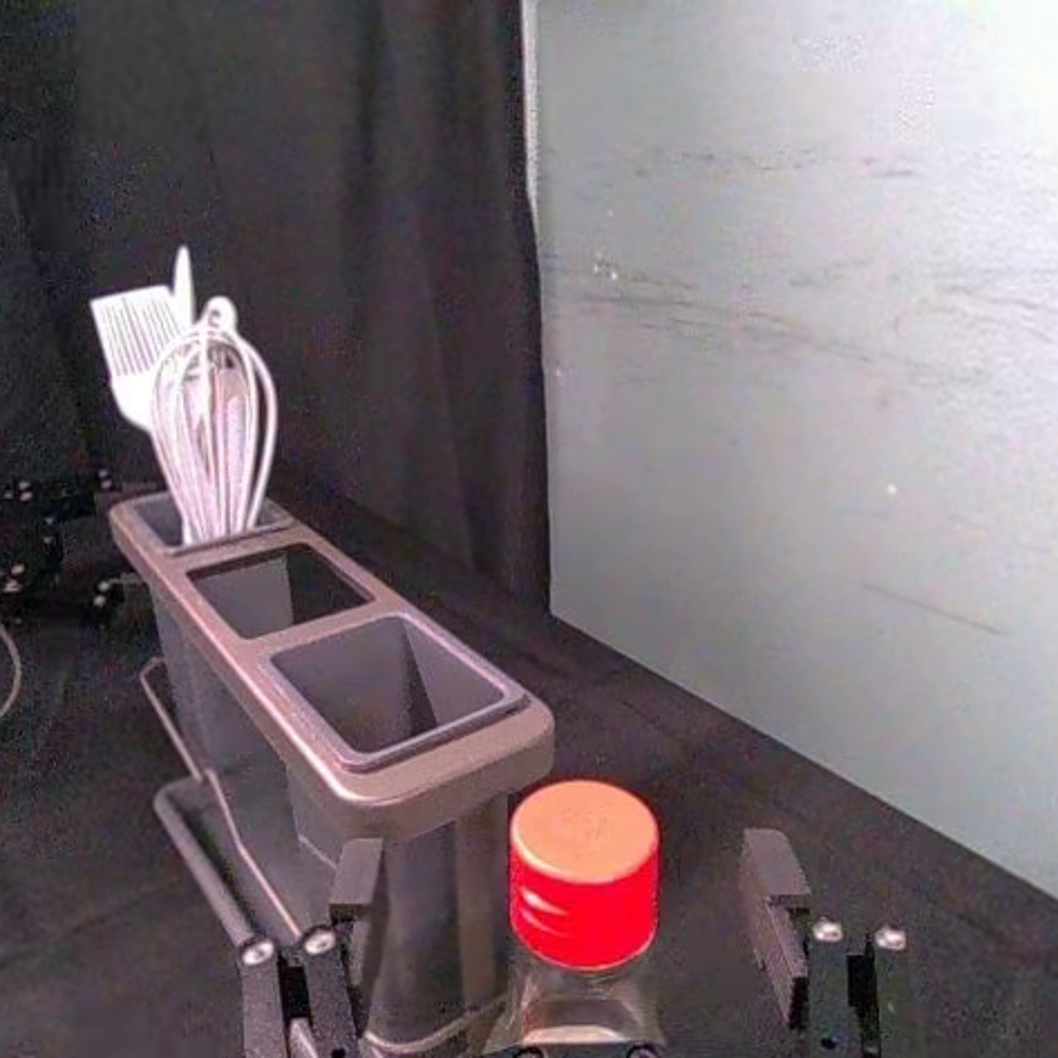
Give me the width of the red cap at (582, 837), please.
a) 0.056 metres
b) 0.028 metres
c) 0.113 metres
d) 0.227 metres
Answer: b) 0.028 metres
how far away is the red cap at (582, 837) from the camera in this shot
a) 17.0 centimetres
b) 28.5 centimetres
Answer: a) 17.0 centimetres
